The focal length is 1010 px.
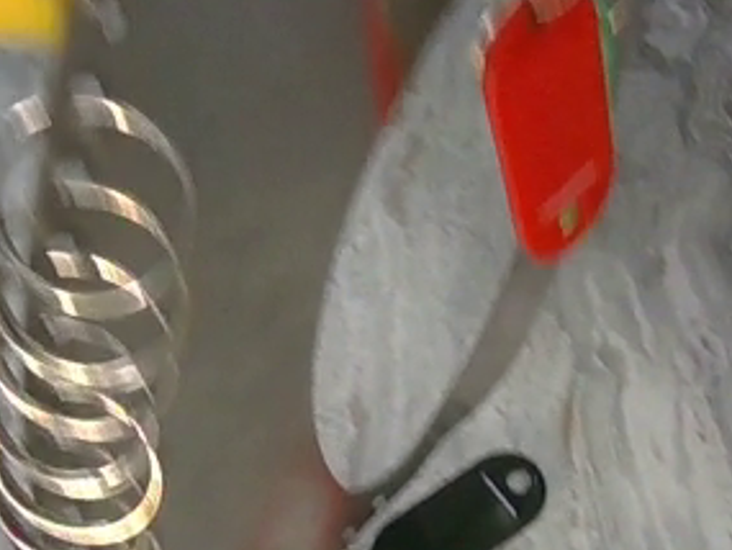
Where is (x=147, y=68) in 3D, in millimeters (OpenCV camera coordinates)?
(-22, -21, 111)

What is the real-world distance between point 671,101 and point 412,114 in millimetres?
82

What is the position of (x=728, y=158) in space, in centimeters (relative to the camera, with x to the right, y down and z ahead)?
(10.8, -3.5, 29.5)

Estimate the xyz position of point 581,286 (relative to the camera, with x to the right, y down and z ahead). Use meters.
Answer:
(0.061, 0.003, 0.280)

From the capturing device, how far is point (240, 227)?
0.133 metres

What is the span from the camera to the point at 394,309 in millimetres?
289

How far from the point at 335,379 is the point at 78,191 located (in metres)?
0.172

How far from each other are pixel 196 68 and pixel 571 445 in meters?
0.167

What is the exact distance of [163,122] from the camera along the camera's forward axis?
0.381 ft

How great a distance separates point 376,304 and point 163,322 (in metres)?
0.165

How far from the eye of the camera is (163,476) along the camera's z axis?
143mm

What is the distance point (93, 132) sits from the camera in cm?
11.1

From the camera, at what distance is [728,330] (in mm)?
261

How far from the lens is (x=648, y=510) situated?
23.7 cm

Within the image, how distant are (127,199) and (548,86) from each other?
0.183 ft

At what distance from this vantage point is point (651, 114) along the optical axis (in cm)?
31.1

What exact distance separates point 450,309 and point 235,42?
17.5 cm

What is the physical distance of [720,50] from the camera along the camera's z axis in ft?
1.049
